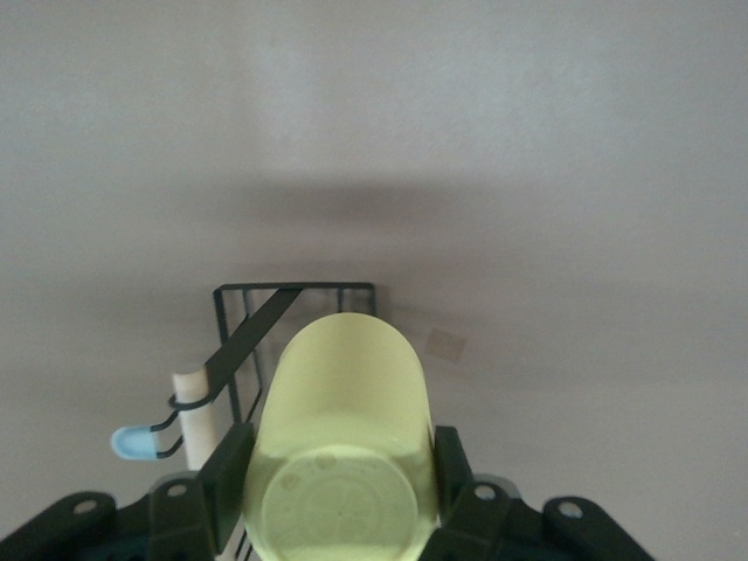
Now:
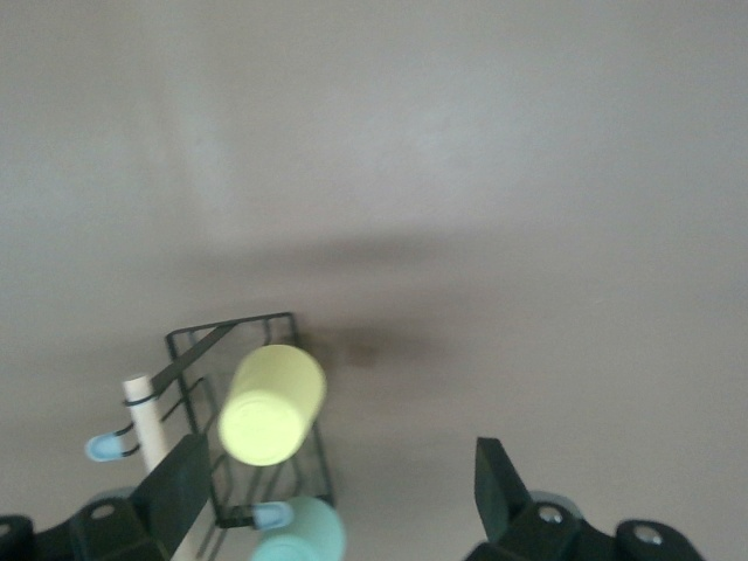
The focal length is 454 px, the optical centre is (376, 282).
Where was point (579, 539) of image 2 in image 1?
on the gripper
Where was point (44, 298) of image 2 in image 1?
[68, 228]
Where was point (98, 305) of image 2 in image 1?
[132, 244]
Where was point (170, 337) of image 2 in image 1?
[218, 292]
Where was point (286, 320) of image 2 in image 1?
[365, 292]
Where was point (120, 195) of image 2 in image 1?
[168, 107]
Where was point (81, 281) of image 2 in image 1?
[112, 212]
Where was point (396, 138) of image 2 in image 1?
[544, 64]
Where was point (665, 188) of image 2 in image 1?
out of view
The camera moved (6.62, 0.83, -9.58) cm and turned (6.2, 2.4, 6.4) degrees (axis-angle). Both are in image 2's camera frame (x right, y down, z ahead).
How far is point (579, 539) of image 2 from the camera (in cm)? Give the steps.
In image 1: it moves with the camera, so can't triangulate
Depth ≈ 9.9 cm
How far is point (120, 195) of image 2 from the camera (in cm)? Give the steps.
In image 1: (168, 107)
Lens distortion: small
With the camera's turn undone = (168, 107) rotated by (-6.2, -2.4, -6.4) degrees = (136, 183)
Shift in x = 136 − 120 = 16 px
Pixels from centre = 136 − 376 = -240 px
Depth = (focal length × move right − pixels from centre × move ahead) ÷ shift = (454 × 6.62 − (-240) × (-9.58)) ÷ 16 = (3005.48 − 2299.2) ÷ 16 = 706.28 ÷ 16 = 44.1 cm
